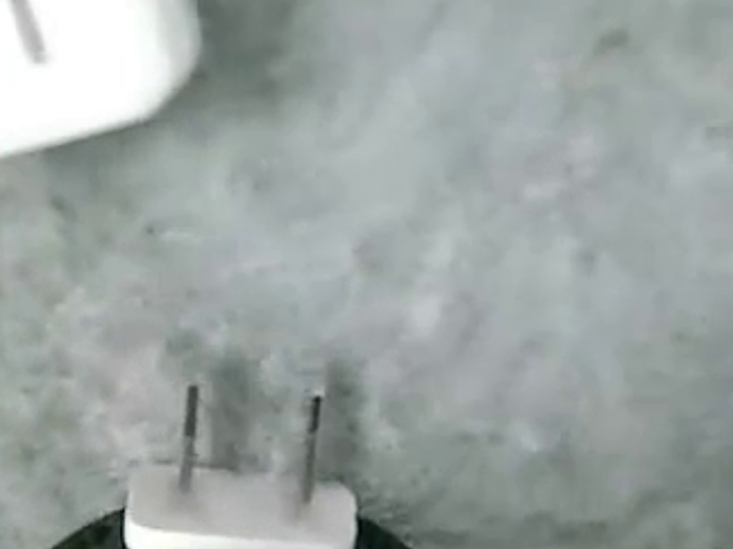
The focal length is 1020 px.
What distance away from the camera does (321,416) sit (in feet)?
0.36

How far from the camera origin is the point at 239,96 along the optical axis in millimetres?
97

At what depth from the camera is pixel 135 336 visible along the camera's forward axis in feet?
0.35

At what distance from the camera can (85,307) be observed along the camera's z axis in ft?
0.34

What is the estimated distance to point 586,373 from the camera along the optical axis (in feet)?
0.35

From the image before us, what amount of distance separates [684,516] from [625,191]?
3.8 centimetres

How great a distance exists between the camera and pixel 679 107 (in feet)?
0.32

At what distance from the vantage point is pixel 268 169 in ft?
0.33

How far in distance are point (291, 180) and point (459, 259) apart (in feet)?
0.06

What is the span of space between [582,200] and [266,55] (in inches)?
1.28

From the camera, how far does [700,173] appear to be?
0.10 metres

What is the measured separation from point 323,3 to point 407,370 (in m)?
0.04

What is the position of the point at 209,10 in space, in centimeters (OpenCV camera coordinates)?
(-1.4, -2.4, 9.4)

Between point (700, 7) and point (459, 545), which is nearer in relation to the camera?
point (700, 7)

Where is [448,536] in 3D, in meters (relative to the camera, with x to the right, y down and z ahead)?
(0.009, 0.030, 0.115)

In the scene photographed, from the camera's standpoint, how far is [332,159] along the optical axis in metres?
0.10

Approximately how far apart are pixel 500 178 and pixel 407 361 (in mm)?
21

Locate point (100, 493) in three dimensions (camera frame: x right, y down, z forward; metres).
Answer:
(-0.030, 0.025, 0.114)

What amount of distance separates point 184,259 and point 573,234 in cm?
3.8
